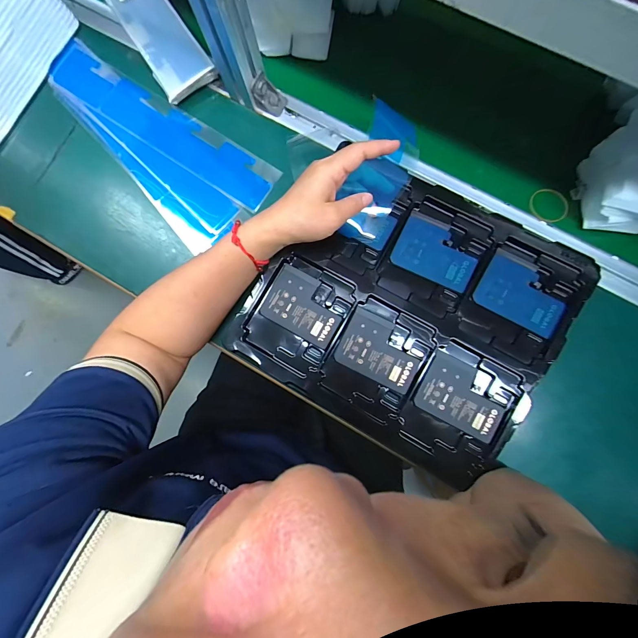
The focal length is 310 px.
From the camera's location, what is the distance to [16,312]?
1.194 m

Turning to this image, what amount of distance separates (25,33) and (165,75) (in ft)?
0.629

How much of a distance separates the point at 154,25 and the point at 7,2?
6.56 inches

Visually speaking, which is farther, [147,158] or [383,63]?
[383,63]

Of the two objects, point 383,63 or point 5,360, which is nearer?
point 383,63

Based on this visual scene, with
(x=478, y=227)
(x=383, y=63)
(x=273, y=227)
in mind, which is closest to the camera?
(x=273, y=227)

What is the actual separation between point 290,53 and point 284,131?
11.4 cm

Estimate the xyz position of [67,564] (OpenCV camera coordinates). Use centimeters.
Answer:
(-11.7, 11.5, 14.6)

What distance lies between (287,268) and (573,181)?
37.3 cm

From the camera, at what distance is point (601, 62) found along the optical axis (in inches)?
8.70

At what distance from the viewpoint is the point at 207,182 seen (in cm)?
42.3

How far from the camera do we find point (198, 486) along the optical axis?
0.780ft

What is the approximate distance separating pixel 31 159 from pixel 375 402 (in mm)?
575

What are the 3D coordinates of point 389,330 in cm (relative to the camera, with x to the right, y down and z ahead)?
(7.9, 1.3, 35.2)

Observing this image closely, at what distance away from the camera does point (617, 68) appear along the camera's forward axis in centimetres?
21.5

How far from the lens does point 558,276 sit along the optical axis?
33.8 cm

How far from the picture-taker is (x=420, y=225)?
1.176 feet

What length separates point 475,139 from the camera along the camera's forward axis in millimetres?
554

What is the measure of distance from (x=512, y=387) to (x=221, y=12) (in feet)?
1.588

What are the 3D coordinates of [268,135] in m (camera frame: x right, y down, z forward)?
(-0.069, -0.250, 0.428)

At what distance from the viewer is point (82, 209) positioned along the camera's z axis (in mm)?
429

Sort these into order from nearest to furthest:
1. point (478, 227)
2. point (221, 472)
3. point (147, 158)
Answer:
point (221, 472) → point (478, 227) → point (147, 158)

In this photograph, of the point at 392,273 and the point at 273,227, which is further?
the point at 392,273
